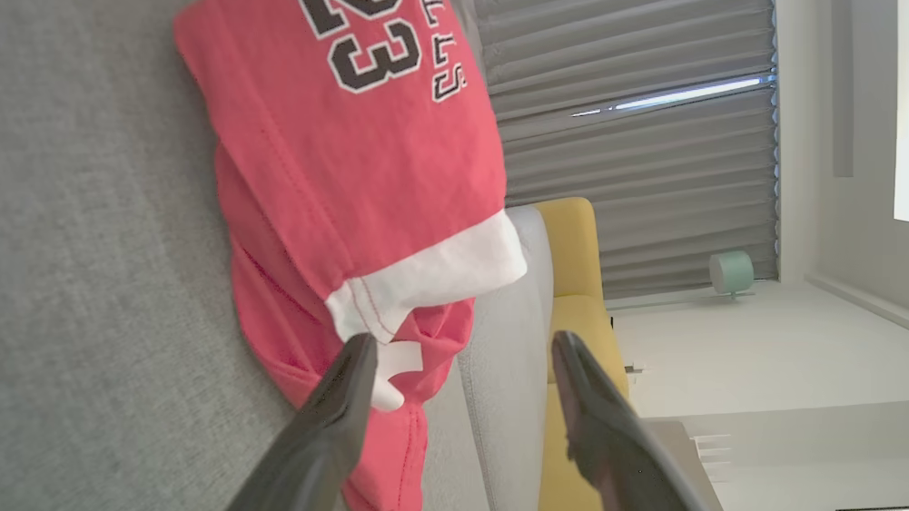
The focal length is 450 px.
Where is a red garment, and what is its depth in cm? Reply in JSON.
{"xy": [326, 49], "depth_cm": 13.6}
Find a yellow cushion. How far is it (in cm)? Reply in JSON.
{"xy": [580, 317], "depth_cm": 242.1}
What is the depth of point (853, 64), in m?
2.603
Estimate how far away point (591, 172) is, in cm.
343.1
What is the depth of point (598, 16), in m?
3.106
